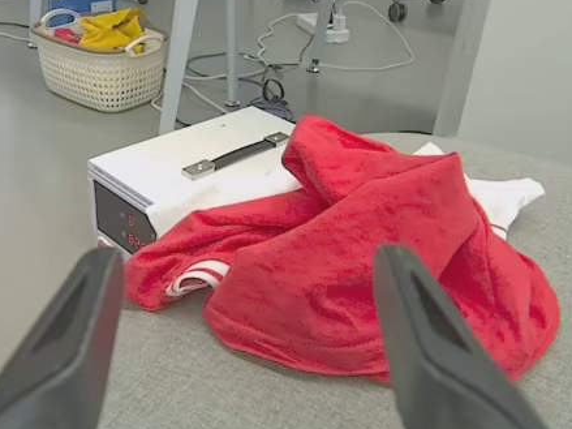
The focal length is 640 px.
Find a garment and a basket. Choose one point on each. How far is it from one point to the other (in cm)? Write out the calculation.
Garment: pixel (278, 249), depth ≈ 28.8 cm
Basket: pixel (110, 80), depth ≈ 139.0 cm
Gap in the image plane ≈ 42.0 cm
Depth gap = 139.0 − 28.8 = 110.2 cm
Straight-line distance = √(gap in the image plane² + depth gap²) = √(42.0² + 110.2²) = 117.9 cm
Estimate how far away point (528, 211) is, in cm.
42.5
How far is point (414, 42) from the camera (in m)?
2.043
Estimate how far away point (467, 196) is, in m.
0.278
